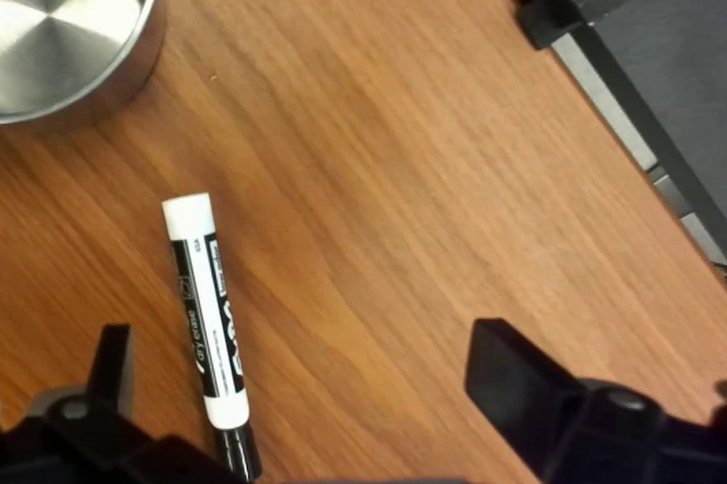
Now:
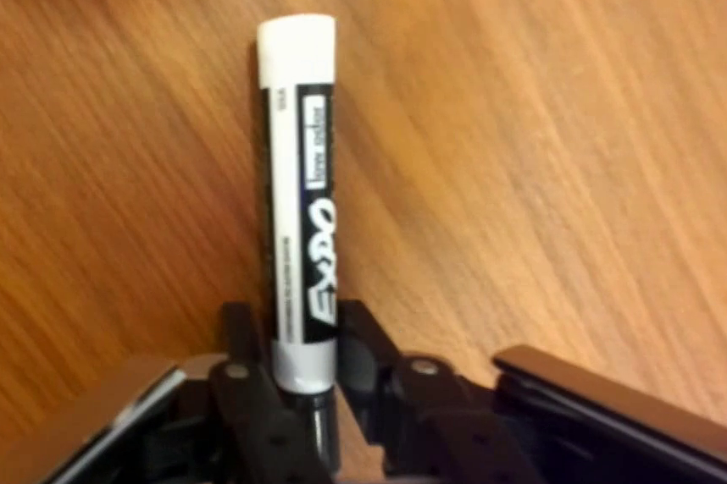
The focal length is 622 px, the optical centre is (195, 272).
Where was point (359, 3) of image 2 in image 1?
[214, 177]
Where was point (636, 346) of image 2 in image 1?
[439, 381]
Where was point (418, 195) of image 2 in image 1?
[271, 293]
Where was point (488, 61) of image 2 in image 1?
[304, 204]
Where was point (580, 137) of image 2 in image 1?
[375, 246]
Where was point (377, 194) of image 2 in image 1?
[243, 295]
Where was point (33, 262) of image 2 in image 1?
[25, 359]
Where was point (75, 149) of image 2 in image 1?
[44, 286]
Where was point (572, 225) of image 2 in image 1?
[379, 304]
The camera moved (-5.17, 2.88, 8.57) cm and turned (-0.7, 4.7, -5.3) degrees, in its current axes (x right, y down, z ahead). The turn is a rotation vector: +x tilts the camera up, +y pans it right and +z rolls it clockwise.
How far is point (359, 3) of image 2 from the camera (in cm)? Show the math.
In image 1: (214, 177)
Lens distortion: small
Corrected for the turn = (214, 177) rotated by (0.7, -4.7, 5.3) degrees = (172, 169)
Disparity in x = 172 - 359 = -187 px
Pixels from centre = 172 - 195 = -23 px
Depth = (focal length * move right - pixels from centre * move ahead) / disparity = (622 * (-5.17) - (-23) * 8.57) / (-187) = (-3215.74 - (-197.11)) / (-187) = -3018.63 / (-187) = 16.1 cm
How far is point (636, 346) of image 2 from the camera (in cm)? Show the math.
In image 1: (439, 381)
Lens distortion: small
Corrected for the turn = (439, 381) rotated by (0.7, -4.7, 5.3) degrees = (371, 389)
Disparity in x = 371 - 636 = -265 px
Pixels from centre = 371 - 195 = 176 px
Depth = (focal length * move right - pixels from centre * move ahead) / disparity = (622 * (-5.17) - 176 * 8.57) / (-265) = (-3215.74 - 1508.32) / (-265) = -4724.06 / (-265) = 17.8 cm
